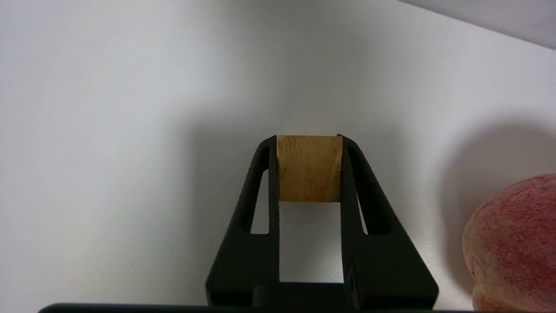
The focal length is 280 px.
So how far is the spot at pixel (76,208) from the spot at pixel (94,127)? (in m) Approximately 0.043 meters
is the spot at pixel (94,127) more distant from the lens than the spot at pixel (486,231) Yes
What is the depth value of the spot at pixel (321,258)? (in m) Approximately 0.137 meters
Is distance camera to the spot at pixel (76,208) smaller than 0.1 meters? No
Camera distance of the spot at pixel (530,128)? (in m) Approximately 0.131 meters
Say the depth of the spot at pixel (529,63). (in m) Approximately 0.131 meters
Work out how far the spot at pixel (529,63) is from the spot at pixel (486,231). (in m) Approximately 0.084 meters
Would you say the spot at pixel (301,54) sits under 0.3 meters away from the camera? Yes
